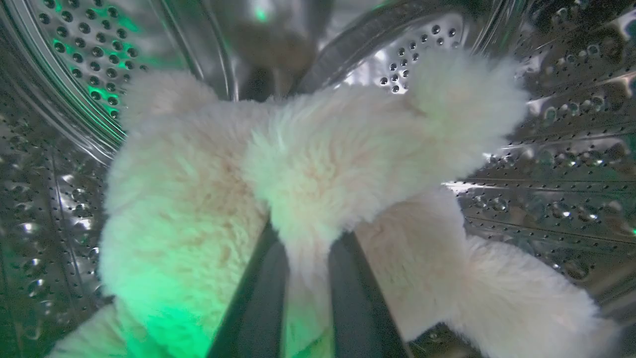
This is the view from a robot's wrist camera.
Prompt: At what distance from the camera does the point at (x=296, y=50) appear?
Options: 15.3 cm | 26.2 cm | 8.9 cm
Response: 26.2 cm

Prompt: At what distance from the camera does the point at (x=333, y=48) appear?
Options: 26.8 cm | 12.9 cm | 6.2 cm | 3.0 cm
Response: 26.8 cm

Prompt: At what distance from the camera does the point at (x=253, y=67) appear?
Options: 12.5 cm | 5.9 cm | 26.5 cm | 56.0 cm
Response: 26.5 cm

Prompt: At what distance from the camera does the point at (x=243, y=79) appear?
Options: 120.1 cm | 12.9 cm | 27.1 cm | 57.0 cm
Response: 27.1 cm

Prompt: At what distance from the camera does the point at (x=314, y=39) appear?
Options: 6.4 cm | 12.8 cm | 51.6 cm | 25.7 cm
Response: 25.7 cm

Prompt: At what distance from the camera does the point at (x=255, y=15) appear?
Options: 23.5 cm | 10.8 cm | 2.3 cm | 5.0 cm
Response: 23.5 cm

